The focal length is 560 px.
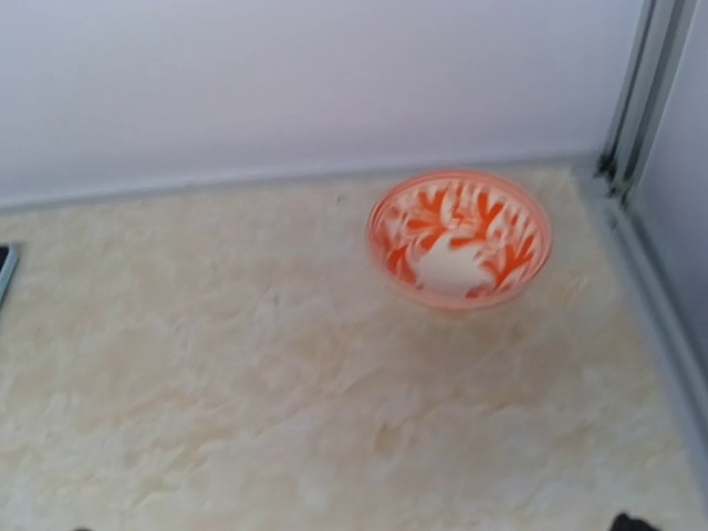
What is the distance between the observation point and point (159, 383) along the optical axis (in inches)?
14.06

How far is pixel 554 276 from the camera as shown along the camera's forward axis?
0.398 meters

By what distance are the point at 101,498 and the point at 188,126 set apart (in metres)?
0.310

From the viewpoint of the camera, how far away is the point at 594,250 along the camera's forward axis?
41.3 cm

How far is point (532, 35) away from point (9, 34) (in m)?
0.424

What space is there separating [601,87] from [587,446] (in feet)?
1.025

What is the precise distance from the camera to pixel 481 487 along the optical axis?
0.982 ft

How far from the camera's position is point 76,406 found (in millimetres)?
347

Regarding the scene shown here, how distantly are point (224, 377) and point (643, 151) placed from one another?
41.3cm

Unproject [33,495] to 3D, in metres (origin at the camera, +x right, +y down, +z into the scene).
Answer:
(-0.193, 0.140, 0.305)

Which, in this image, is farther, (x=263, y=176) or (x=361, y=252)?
(x=263, y=176)

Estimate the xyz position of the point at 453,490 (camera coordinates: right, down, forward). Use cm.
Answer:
(5.8, 12.5, 29.9)

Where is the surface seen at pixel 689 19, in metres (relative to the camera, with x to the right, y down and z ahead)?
(0.268, -0.194, 0.382)

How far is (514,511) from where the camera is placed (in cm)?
28.8

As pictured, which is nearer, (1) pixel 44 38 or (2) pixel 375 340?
(2) pixel 375 340

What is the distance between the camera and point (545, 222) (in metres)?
0.353

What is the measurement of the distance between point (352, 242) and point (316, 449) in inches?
6.67

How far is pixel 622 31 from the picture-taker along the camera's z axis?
1.375ft

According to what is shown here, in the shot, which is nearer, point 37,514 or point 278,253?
point 37,514

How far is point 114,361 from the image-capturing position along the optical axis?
0.370 meters

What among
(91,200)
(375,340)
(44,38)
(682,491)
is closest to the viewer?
(682,491)

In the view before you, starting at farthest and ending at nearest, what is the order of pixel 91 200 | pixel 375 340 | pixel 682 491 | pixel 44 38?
pixel 91 200, pixel 44 38, pixel 375 340, pixel 682 491

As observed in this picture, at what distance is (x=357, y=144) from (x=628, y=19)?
0.834ft
